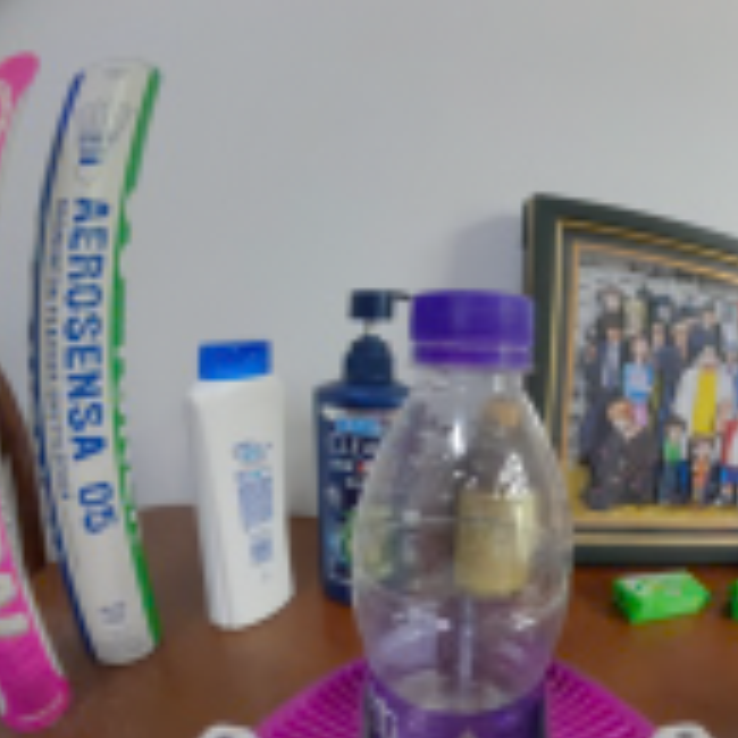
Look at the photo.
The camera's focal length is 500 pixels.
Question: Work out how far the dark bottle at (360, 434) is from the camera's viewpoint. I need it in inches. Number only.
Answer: 13.1

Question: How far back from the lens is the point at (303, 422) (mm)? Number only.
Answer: 516

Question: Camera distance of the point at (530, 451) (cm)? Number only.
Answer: 9.9

